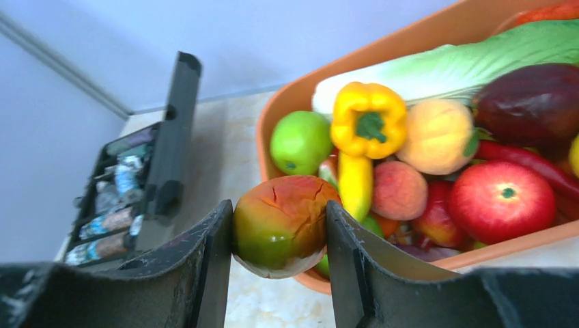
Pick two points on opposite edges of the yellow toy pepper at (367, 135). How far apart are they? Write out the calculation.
True size ≈ 12.6 cm
Opposite edges: (366, 216), (369, 83)
Apparent size = √((369 - 366)² + (216 - 83)²) = 133 px
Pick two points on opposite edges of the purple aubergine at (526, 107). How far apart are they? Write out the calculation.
True size ≈ 7.1 cm
Opposite edges: (526, 66), (526, 146)
Apparent size = 146 - 66 = 80 px
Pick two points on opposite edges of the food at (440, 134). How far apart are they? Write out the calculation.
True size ≈ 7.5 cm
Opposite edges: (429, 173), (451, 100)
Apparent size = √((451 - 429)² + (173 - 100)²) = 76 px
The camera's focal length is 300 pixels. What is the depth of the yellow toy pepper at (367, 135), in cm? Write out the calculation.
Distance = focal length · true size / apparent size = 300 · 12.6 / 133 = 28.4 cm
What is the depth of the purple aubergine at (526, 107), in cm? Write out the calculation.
Distance = focal length · true size / apparent size = 300 · 7.1 / 80 = 26.6 cm
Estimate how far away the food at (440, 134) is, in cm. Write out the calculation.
Distance = focal length · true size / apparent size = 300 · 7.5 / 76 = 29.6 cm
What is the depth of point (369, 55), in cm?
37.4
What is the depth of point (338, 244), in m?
0.108
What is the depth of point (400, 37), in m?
0.362
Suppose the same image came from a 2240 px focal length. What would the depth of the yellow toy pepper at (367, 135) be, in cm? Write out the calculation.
Distance = focal length · true size / apparent size = 2240 · 12.6 / 133 = 212.2 cm
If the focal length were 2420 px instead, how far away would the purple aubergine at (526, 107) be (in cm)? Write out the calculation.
Distance = focal length · true size / apparent size = 2420 · 7.1 / 80 = 214.8 cm
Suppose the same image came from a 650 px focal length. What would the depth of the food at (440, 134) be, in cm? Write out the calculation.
Distance = focal length · true size / apparent size = 650 · 7.5 / 76 = 64.1 cm
